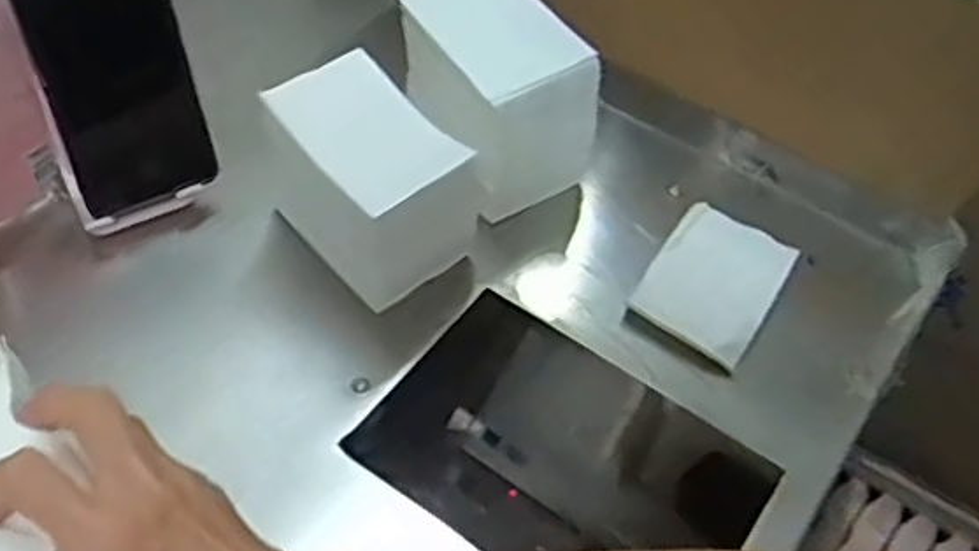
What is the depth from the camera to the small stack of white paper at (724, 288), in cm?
53.8
